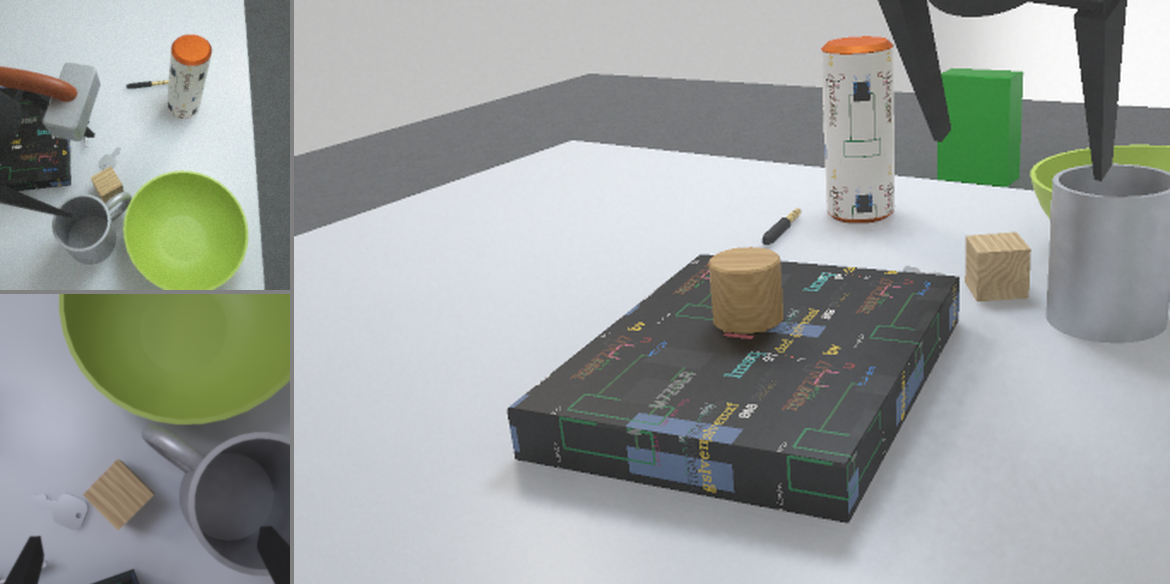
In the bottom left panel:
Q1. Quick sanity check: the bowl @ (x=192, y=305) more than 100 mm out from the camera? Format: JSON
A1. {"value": true}

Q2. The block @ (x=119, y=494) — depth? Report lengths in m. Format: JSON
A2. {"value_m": 0.216}

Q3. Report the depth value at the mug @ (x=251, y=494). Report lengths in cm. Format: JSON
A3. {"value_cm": 23.9}

